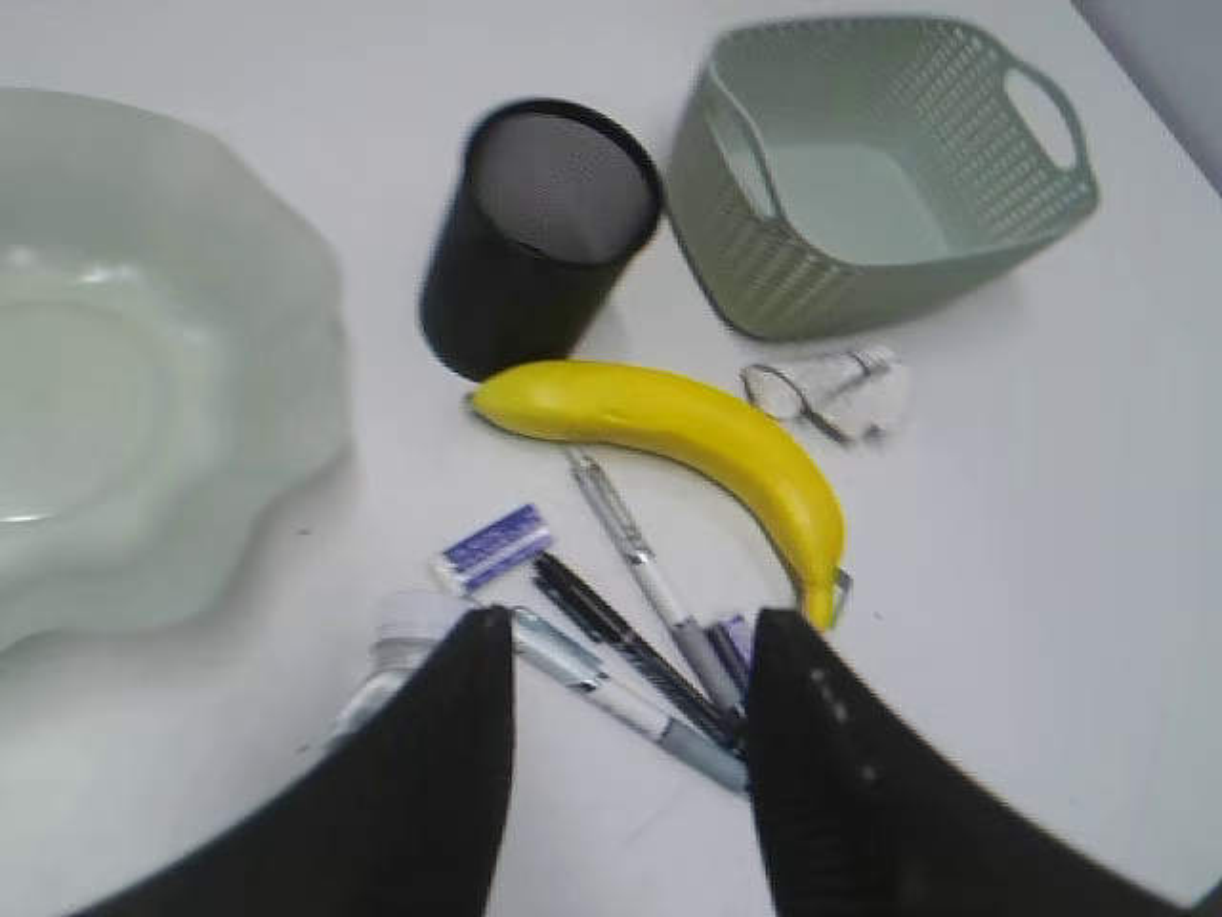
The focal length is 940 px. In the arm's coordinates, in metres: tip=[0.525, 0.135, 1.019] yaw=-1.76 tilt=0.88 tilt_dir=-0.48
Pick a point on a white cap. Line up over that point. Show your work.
White cap: pixel (417, 612)
Where the gripper would land: (378, 826)
Gap right in the picture ≈ 0.005 m
Gap up in the picture ≈ 0.076 m
Picture right, in the arm's axes = (cos(yaw), sin(yaw)) = (cos(-1.76), sin(-1.76)) = (-0.188, -0.982)
Picture up, in the arm's axes = (-sin(yaw), cos(yaw)) = (0.982, -0.188)
Move = gap right * picture right + gap up * picture up = 0.005 * (-0.188, -0.982) + 0.076 * (0.982, -0.188) = (0.074, -0.019) m
Target = tip + move = (0.525, 0.135) + (0.074, -0.019) = (0.599, 0.116) m
Length of the move = sqrt(0.074^2 + (-0.019)^2) = 0.076 m
Lined up to begin with (within 0.02 m)? 0.076 >= 0.02, so no
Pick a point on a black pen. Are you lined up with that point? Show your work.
Black pen: pixel (558, 581)
Where the gripper would land: (378, 826)
Gap right in the picture ≈ 0.060 m
Gap up in the picture ≈ 0.093 m
Picture right, in the arm's axes = (cos(yaw), sin(yaw)) = (cos(-1.76), sin(-1.76)) = (-0.188, -0.982)
Picture up, in the arm's axes = (-sin(yaw), cos(yaw)) = (0.982, -0.188)
Move = gap right * picture right + gap up * picture up = 0.060 * (-0.188, -0.982) + 0.093 * (0.982, -0.188) = (0.080, -0.076) m
Target = tip + move = (0.525, 0.135) + (0.080, -0.076) = (0.605, 0.059) m
Length of the move = sqrt(0.080^2 + (-0.076)^2) = 0.110 m
Lined up (within 0.02 m)? 0.110 >= 0.02, so no
